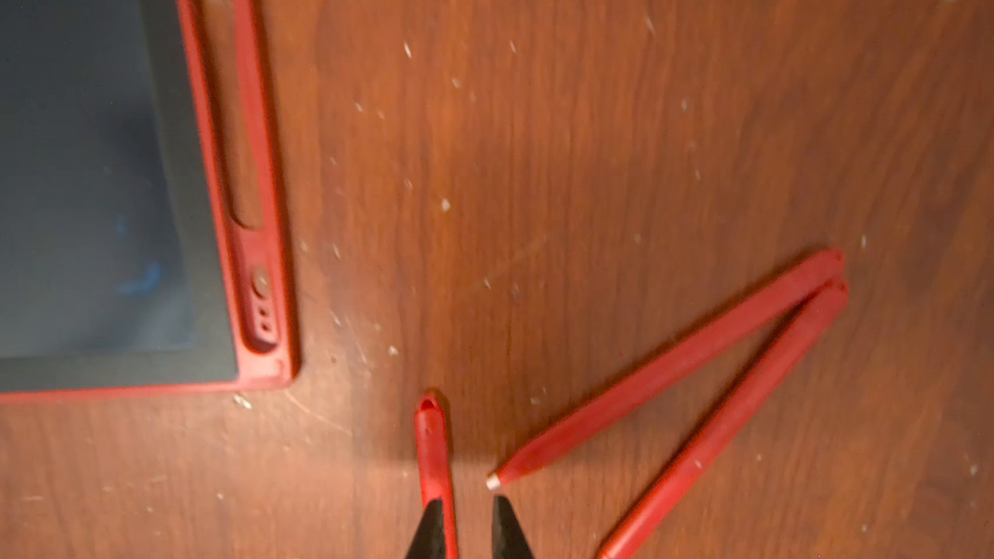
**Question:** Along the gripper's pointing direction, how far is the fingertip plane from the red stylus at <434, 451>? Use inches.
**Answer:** Close to 0.9 inches.

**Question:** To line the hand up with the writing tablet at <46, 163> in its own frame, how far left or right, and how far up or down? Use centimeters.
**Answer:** It's 10.6 centimeters left and 7.2 centimeters up in the gripper's frame.

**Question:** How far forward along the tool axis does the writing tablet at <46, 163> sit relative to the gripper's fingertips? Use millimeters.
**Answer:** Close to 37 millimeters.

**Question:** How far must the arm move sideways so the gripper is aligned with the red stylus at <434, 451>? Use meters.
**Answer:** Should be 0.013 meters left.

